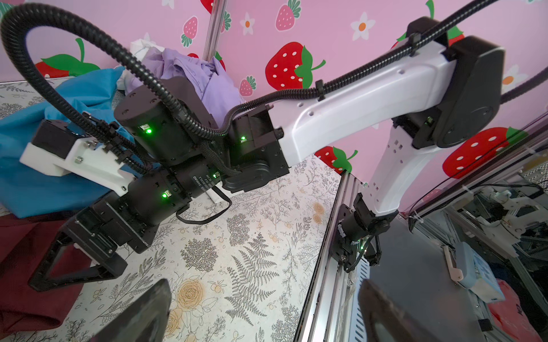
Between the surface at (466, 170) and the surface at (90, 324), the one that lies farther from the camera is the surface at (466, 170).
The surface at (82, 154) sits 0.170 m from the camera.
The segment joining the surface at (90, 324) and the surface at (82, 154) has a length of 0.205 m.
The surface at (326, 301) sits 0.386 m from the camera.
